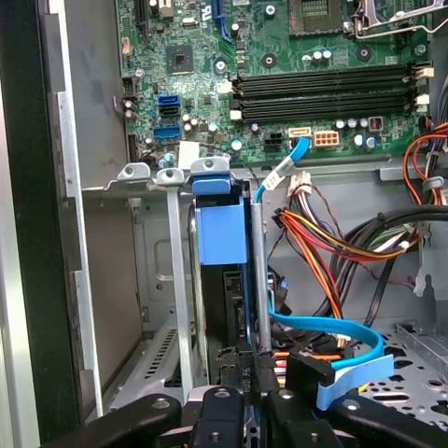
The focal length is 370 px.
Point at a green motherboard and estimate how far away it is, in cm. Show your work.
Location: (237, 77)
Edge pixels: (122, 83), (426, 83)
Apparent size = 426 - 122 = 304 px
True size ≈ 24.1 cm
Distance from the camera = focal length * true size / apparent size = 370 * 24.1 / 304 = 29.3 cm
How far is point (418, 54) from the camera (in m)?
0.29
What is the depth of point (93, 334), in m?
0.17
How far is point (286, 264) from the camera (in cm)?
32.5
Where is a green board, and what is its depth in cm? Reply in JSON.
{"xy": [264, 35], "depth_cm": 29.9}
